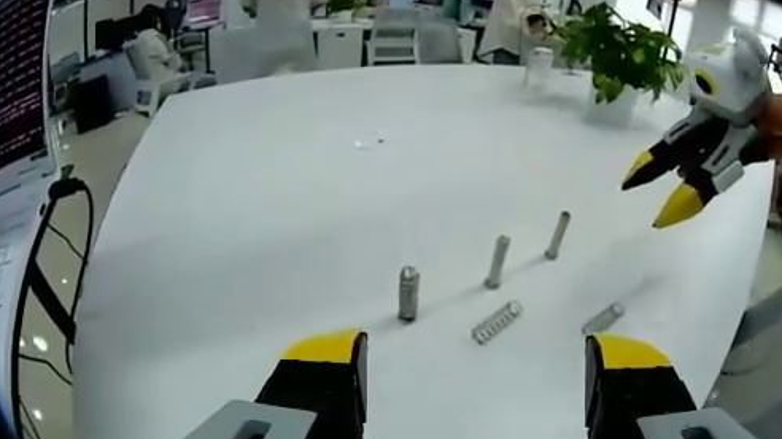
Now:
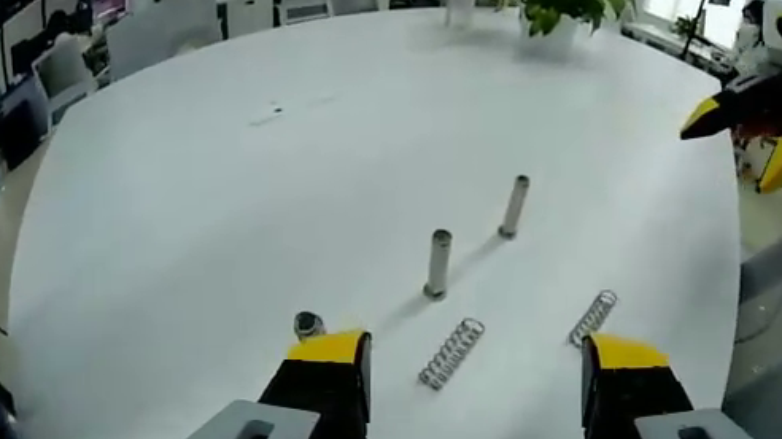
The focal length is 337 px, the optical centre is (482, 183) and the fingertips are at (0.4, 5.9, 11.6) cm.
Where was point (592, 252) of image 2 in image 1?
[612, 277]
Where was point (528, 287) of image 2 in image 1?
[559, 292]
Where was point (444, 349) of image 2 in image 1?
[492, 318]
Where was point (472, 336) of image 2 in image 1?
[513, 313]
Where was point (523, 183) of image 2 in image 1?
[566, 218]
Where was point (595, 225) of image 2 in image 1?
[619, 258]
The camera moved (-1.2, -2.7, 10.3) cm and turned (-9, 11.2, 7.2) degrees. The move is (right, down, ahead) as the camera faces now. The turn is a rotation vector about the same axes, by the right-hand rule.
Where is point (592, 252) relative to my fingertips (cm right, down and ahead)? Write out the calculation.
Match in image 1: (612, 277)
Lens distortion: too large to triangulate
Depth ≈ 28.1 cm
Right of the camera ≈ 9.6 cm
Down from the camera ≈ 6.0 cm
From the fingertips = (right, down, depth) − fingertips = (9.6, 6.0, 28.1) − (0.4, 5.9, 11.6) = (9.2, 0.1, 16.5) cm
Between the fingers? no
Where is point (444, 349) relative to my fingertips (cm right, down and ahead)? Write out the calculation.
Match in image 1: (492, 318)
Lens distortion: large, but it has little effect on this depth
Corrected for the turn = (492, 318) rotated by (9, -11.2, -7.2) degrees = (440, 262)
Shift in y = 262 − 349 = -87 px
Pixels from centre = 262 − 183 = 79 px
Depth = (focal length × move down − pixels from centre × move ahead) ÷ shift = (337 × (-2.7) − 79 × 10.3) ÷ (-87) = (-909.9 − 813.7) ÷ (-87) = -1723.6 ÷ (-87) = 19.8 cm
Right of the camera ≈ -2.5 cm
Down from the camera ≈ 10.7 cm
From the fingertips = (right, down, depth) − fingertips = (-2.5, 10.7, 19.8) − (0.4, 5.9, 11.6) = (-2.9, 4.8, 8.2) cm
Between the fingers? no
